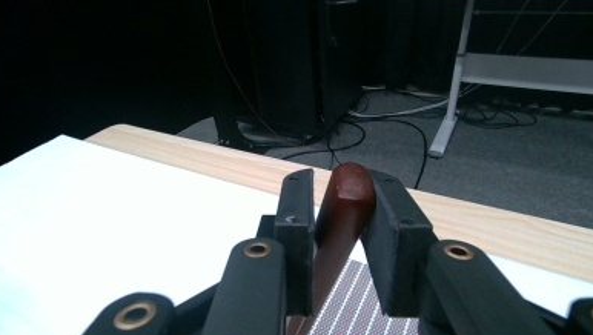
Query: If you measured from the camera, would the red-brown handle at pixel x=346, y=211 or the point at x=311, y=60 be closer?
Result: the red-brown handle at pixel x=346, y=211
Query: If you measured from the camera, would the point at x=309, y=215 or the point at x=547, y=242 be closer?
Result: the point at x=309, y=215
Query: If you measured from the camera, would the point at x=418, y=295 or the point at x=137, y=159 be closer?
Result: the point at x=418, y=295
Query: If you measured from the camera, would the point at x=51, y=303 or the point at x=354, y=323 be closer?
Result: the point at x=354, y=323
